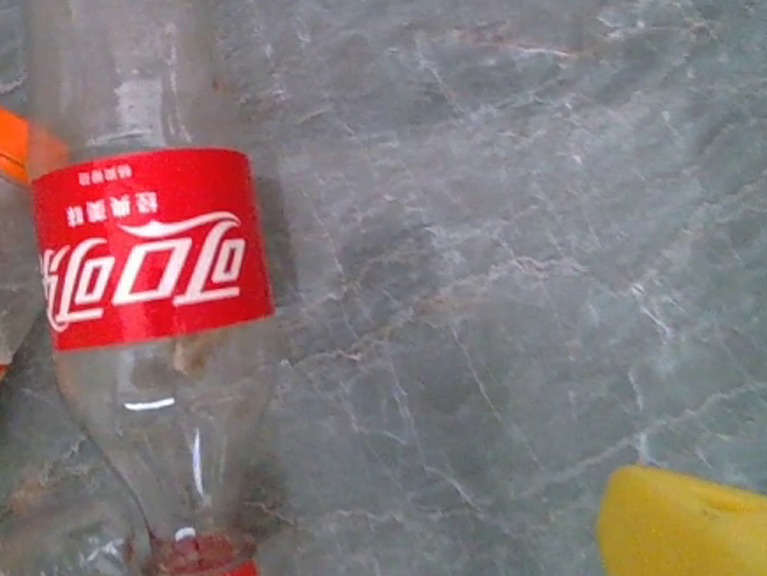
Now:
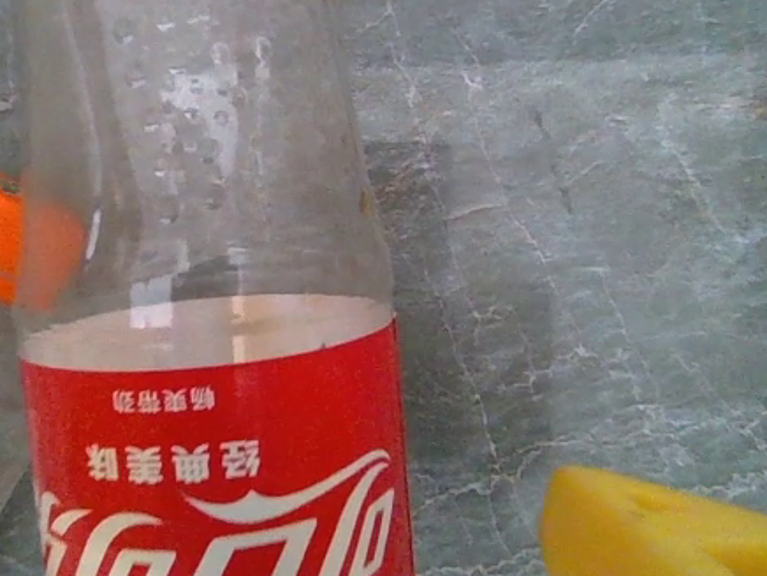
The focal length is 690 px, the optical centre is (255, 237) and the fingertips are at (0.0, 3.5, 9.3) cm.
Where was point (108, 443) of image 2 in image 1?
[76, 203]
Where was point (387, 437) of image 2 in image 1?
[238, 211]
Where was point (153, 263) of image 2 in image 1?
[99, 118]
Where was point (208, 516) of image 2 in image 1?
[131, 234]
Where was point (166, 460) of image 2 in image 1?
[107, 206]
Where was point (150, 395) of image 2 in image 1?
[97, 172]
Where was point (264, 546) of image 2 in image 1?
[162, 250]
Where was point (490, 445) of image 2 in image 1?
[338, 266]
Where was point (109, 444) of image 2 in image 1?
[77, 204]
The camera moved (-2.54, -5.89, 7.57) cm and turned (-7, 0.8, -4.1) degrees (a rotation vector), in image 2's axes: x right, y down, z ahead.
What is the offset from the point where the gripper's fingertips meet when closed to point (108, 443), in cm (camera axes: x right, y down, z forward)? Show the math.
In image 1: (76, 203)
Lens distortion: small
Without the rotation = (76, 203) rotated by (7, -0.8, 4.1) degrees = (69, 104)
Shift in y = 104 - 443 = -339 px
Pixels from centre = 104 - 237 = -133 px
Depth = (focal length * move down - pixels from centre * move ahead) / shift = (690 * (-5.89) - (-133) * 7.57) / (-339) = (-4064.1 - (-1006.81)) / (-339) = -3057.29 / (-339) = 9.0 cm
Right of the camera = (x - centre x) * depth / focal length = (108 - 255) * 9.0 / 690 = -1.9 cm
Down from the camera = (y - centre y) * depth / focal length = (443 - 237) * 9.0 / 690 = 2.7 cm
Offset = (right, down, depth) - fingertips = (-1.9, 2.7, 9.0) - (0.0, 3.5, 9.3) = (-1.9, -0.8, -0.3) cm
Between the fingers? yes
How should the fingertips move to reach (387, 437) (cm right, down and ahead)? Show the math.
In image 1: (238, 211)
Lens distortion: small
Without the rotation = (238, 211) rotated by (7, -0.8, 4.1) degrees = (233, 124)
Shift in y = 124 - 437 = -313 px
Pixels from centre = 124 - 237 = -113 px
Depth = (focal length * move down - pixels from centre * move ahead) / shift = (690 * (-5.89) - (-113) * 7.57) / (-313) = (-4064.1 - (-855.41)) / (-313) = -3208.69 / (-313) = 10.3 cm
Right of the camera = (x - centre x) * depth / focal length = (387 - 255) * 10.3 / 690 = 2.0 cm
Down from the camera = (y - centre y) * depth / focal length = (437 - 237) * 10.3 / 690 = 3.0 cm
Offset = (right, down, depth) - fingertips = (2.0, 3.0, 10.3) - (0.0, 3.5, 9.3) = (2.0, -0.5, 1.0) cm
Between the fingers? maybe
